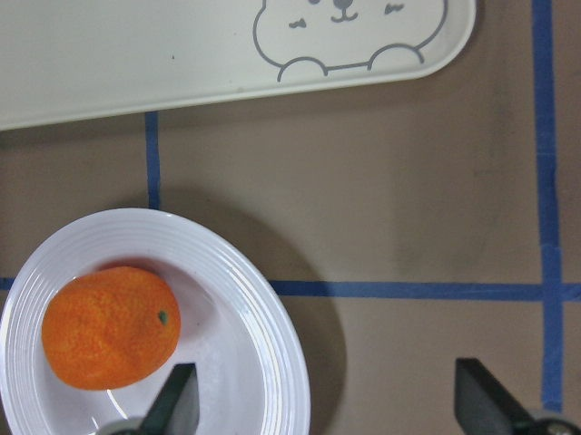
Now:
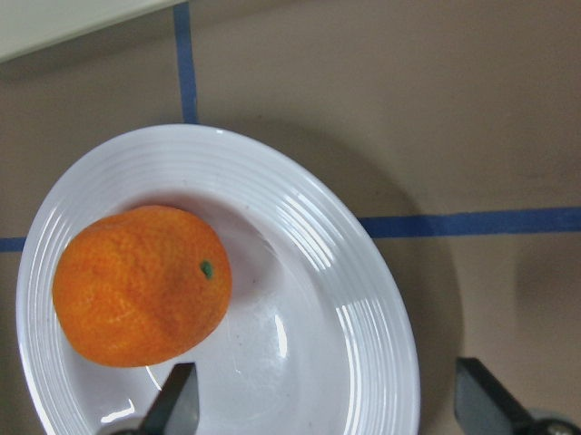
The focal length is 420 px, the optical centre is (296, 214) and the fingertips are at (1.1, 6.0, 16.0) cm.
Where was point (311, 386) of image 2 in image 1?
[238, 405]
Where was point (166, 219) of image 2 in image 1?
[134, 281]
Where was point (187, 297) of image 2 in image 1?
[148, 339]
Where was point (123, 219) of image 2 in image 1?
[101, 280]
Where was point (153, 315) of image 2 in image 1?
[123, 353]
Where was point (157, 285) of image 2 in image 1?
[127, 330]
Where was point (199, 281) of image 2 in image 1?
[157, 326]
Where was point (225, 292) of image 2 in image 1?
[175, 333]
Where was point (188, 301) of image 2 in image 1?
[148, 342]
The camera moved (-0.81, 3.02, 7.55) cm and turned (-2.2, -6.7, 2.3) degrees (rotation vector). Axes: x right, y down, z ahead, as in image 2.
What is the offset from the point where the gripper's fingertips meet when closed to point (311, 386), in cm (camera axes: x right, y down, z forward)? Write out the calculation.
Same point in image 1: (238, 405)
Lens distortion: small
Corrected for the turn = (238, 405) rotated by (2.2, 6.7, -2.3) degrees = (295, 386)
Shift in x = 295 − 311 = -16 px
Pixels from centre = 295 − 296 = -1 px
Depth = (focal length × move right − pixels from centre × move ahead) ÷ shift = (420 × (-0.81) − (-1) × 7.55) ÷ (-16) = (-340.2 − (-7.55)) ÷ (-16) = -332.65 ÷ (-16) = 20.8 cm
Right of the camera = (x − centre x) × depth ÷ focal length = (311 − 296) × 20.8 ÷ 420 = 0.7 cm
Down from the camera = (y − centre y) × depth ÷ focal length = (386 − 214) × 20.8 ÷ 420 = 8.5 cm
From the fingertips = (right, down, depth) − fingertips = (0.7, 8.5, 20.8) − (1.1, 6.0, 16.0) = (-0.4, 2.5, 4.8) cm
Is that point where the fingertips would close? no
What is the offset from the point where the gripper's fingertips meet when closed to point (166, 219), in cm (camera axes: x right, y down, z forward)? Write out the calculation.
Same point in image 1: (134, 281)
Lens distortion: small
Corrected for the turn = (134, 281) rotated by (2.2, 6.7, -2.3) degrees = (191, 268)
Shift in y = 268 − 219 = 49 px
Pixels from centre = 268 − 214 = 54 px
Depth = (focal length × move down − pixels from centre × move ahead) ÷ shift = (420 × 3.02 − 54 × 7.55) ÷ 49 = (1268.4 − 407.7) ÷ 49 = 860.7 ÷ 49 = 17.6 cm
Right of the camera = (x − centre x) × depth ÷ focal length = (166 − 296) × 17.6 ÷ 420 = -5.4 cm
Down from the camera = (y − centre y) × depth ÷ focal length = (219 − 214) × 17.6 ÷ 420 = 0.2 cm
From the fingertips = (right, down, depth) − fingertips = (-5.4, 0.2, 17.6) − (1.1, 6.0, 16.0) = (-6.5, -5.8, 1.6) cm
Is that point where the fingertips would close? no
